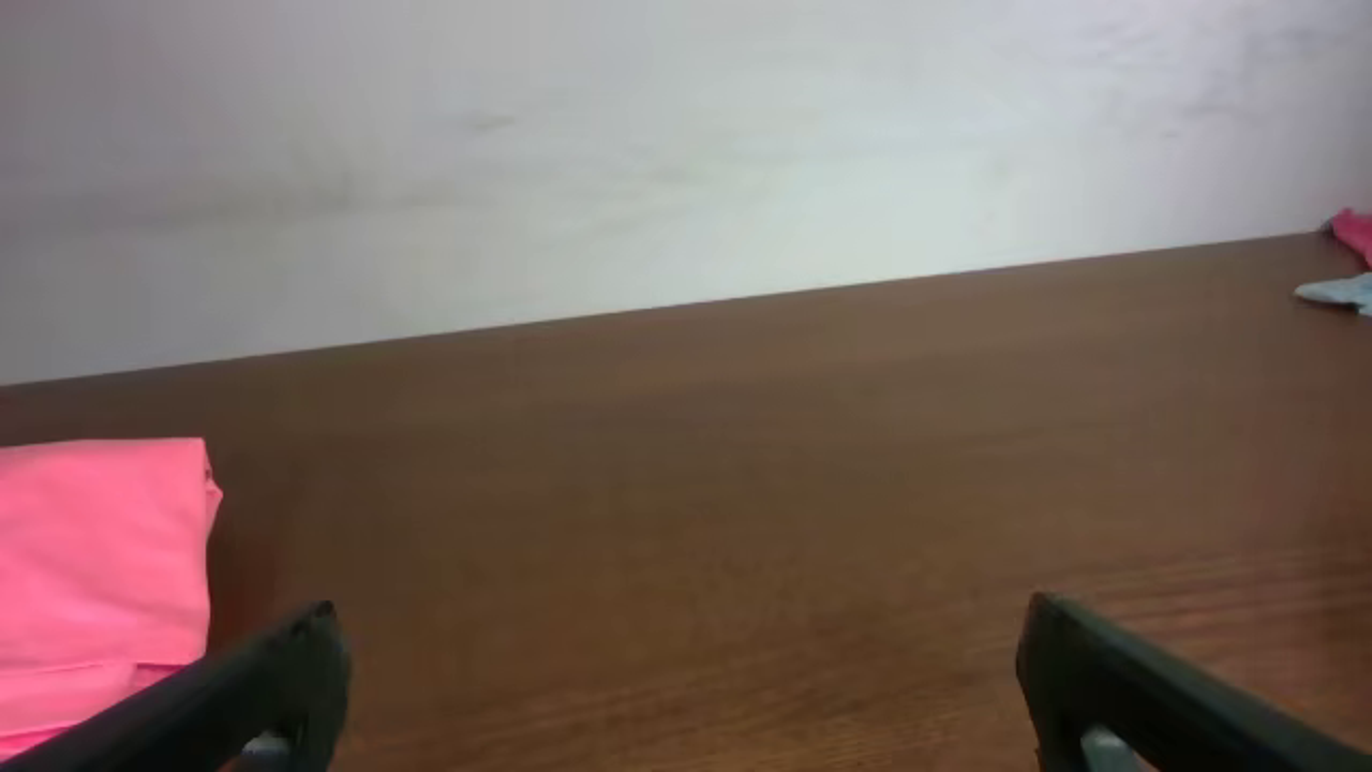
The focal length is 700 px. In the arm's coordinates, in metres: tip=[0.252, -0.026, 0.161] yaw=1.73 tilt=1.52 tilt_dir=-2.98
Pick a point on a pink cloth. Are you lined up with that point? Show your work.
Pink cloth: pixel (108, 500)
Going straight down, the gripper lands: below the picture
Offset right in the picture ≈ -0.276 m
Offset up in the picture ≈ 0.187 m
Picture right, in the arm's axes = (cos(yaw), sin(yaw)) = (cos(1.73), sin(1.73)) = (-0.159, 0.987)
Picture up, in the arm's axes = (-sin(yaw), cos(yaw)) = (-0.987, -0.159)
Move = offset right * picture right + offset up * picture up = -0.276 * (-0.159, 0.987) + 0.187 * (-0.987, -0.159) = (-0.141, -0.302) m
Target = tip + move = (0.252, -0.026) + (-0.141, -0.302) = (0.111, -0.328) m
Distance to move = sqrt((-0.141)^2 + (-0.302)^2) = 0.333 m
Lined up (within 0.02 m)? 0.333 >= 0.02, so no
